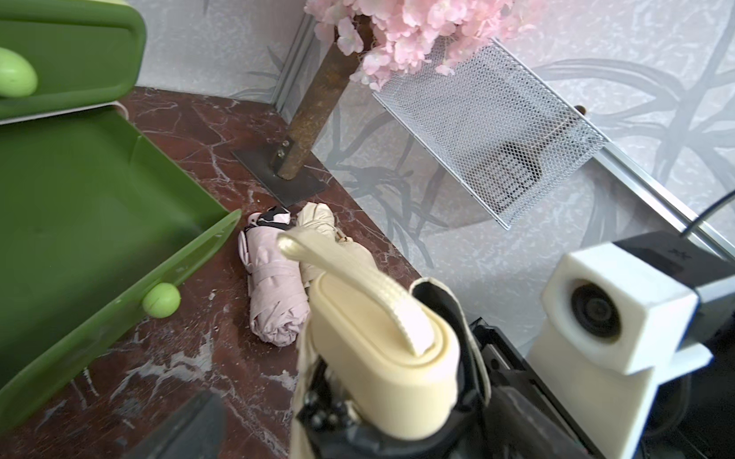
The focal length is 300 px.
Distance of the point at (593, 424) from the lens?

approx. 5.1 inches

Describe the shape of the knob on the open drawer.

Rounded, like a ball

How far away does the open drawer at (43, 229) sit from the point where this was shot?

approx. 8.8 inches

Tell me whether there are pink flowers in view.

Yes, there are pink flowers at the top of the photo.

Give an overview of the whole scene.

A green drawer stands open on a dark red marbled surface, near folded pink and cream umbrellas. A cream object with a strap, which looks like a folded umbrella, is close to the camera. A white metal mesh basket, pink blossoms and a white device with a lens are also visible against patterned pale wallpaper.

